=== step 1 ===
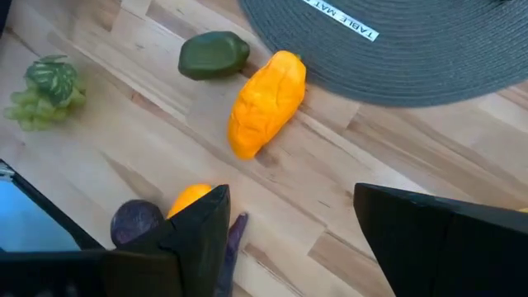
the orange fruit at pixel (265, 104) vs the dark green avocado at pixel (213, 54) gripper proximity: The orange fruit.
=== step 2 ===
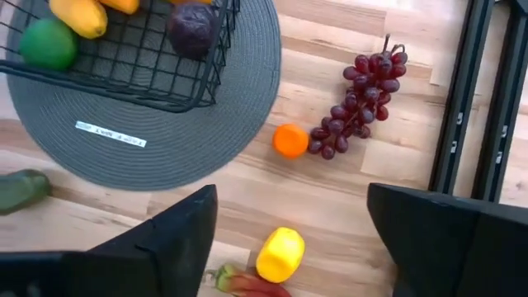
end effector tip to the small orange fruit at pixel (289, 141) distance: 21.5 centimetres.
